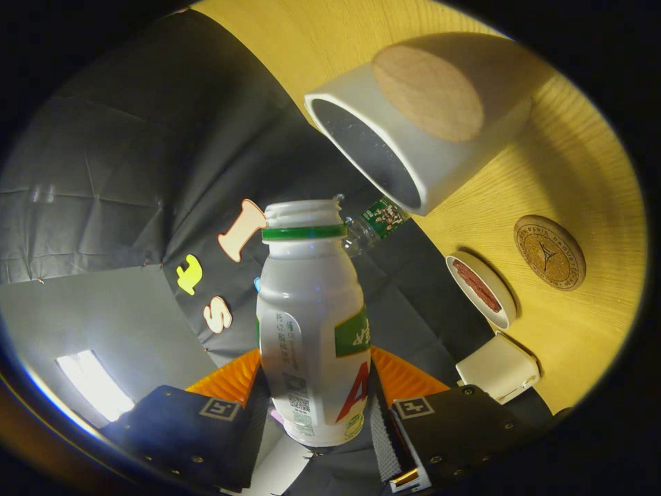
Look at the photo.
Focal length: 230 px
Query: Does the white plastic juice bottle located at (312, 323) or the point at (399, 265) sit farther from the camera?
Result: point at (399, 265)
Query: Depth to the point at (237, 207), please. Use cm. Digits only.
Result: 89.9
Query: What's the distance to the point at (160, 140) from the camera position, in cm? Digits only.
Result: 53.7
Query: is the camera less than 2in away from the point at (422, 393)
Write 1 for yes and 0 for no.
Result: 0
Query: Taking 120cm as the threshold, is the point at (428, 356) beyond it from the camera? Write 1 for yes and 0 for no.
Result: 0
